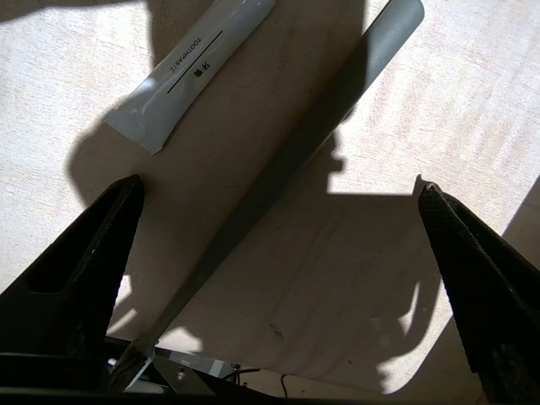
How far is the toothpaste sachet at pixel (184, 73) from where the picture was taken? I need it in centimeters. 10.2cm
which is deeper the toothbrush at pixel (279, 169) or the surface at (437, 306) the surface at (437, 306)
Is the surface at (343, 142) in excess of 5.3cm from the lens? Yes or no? yes
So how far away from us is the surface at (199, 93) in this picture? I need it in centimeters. 10.7cm
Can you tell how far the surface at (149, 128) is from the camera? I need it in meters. 0.107m
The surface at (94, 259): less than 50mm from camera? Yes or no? no
